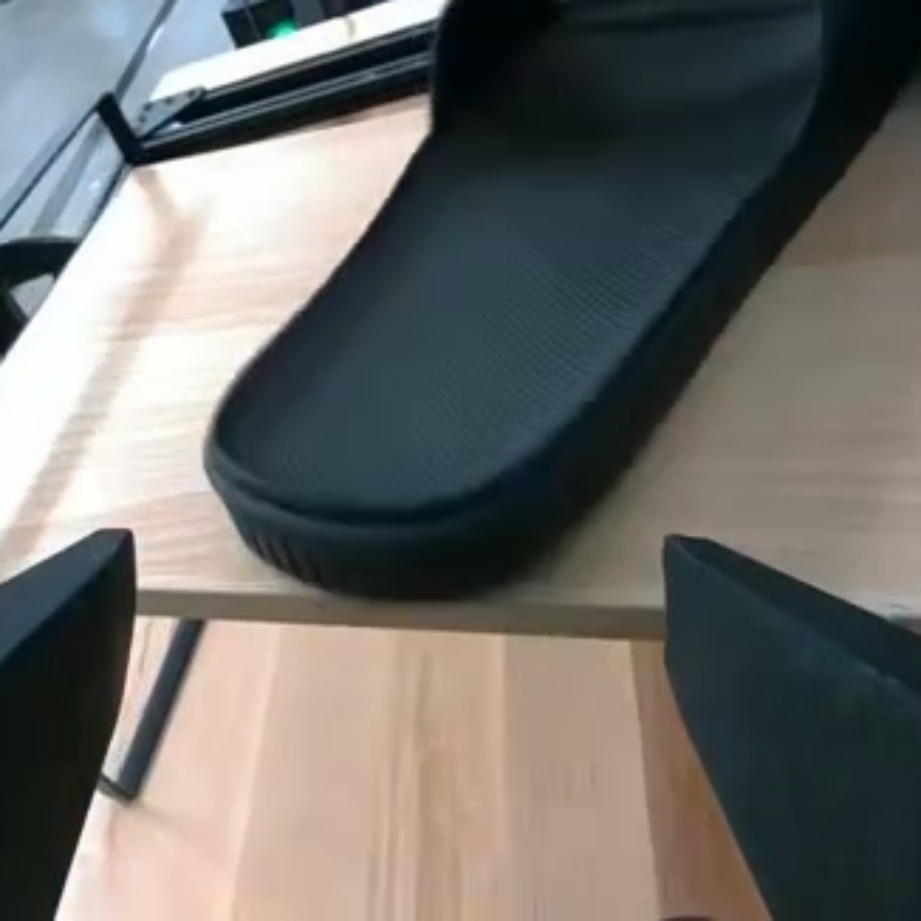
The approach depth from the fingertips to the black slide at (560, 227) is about 12.5 centimetres.
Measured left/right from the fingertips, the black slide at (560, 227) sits 4.5 centimetres right.
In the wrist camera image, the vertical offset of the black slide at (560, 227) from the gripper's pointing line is 2.4 centimetres up.
